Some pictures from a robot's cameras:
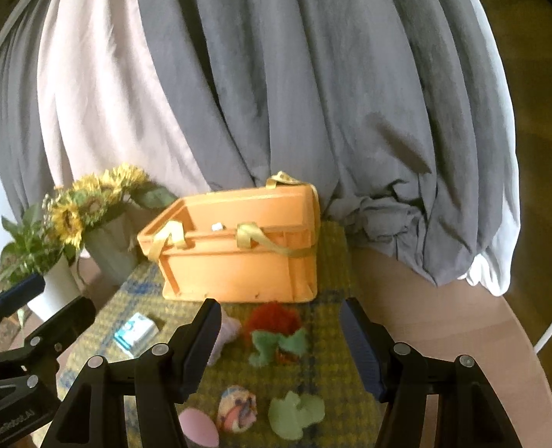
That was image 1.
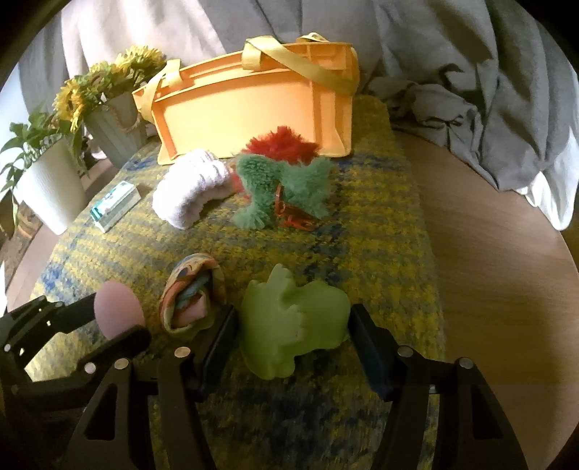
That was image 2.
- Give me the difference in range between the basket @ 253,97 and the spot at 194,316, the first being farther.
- 10.3 cm
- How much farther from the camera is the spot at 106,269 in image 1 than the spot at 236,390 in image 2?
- 34.5 cm
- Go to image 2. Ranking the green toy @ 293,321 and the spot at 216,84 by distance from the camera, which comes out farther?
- The spot at 216,84
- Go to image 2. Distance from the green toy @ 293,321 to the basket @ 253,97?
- 23.4 cm
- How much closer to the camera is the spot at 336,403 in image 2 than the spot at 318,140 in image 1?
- 33.4 cm
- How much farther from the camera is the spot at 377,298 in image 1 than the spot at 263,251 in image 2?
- 19.9 cm
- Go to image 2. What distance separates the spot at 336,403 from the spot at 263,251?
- 11.7 cm
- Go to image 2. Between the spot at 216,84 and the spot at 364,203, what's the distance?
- 21.1 cm
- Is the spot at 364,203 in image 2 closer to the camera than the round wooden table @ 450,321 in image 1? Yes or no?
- Yes
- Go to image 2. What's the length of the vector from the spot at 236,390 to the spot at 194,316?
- 4.9 cm
